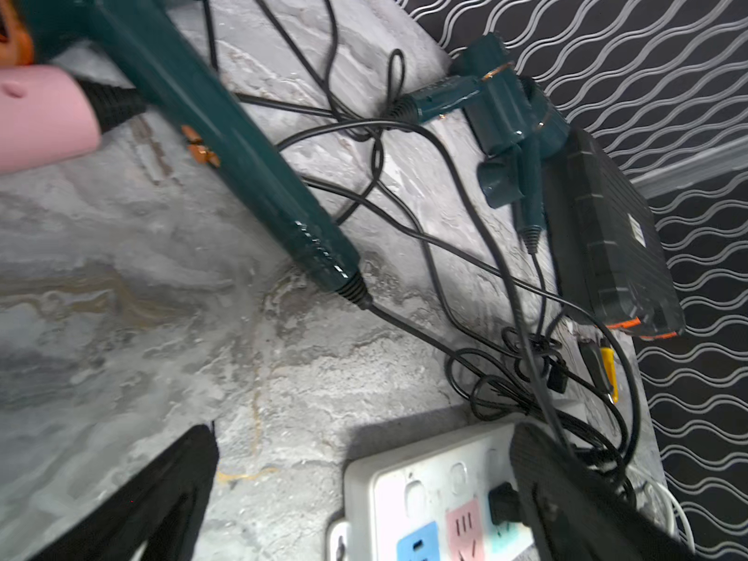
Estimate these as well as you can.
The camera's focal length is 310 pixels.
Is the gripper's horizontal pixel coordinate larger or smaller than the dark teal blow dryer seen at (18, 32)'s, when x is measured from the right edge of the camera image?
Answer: Smaller.
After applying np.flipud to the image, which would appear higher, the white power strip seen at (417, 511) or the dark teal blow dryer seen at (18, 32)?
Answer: The white power strip.
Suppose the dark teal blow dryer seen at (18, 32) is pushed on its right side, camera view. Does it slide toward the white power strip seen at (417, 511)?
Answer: No.
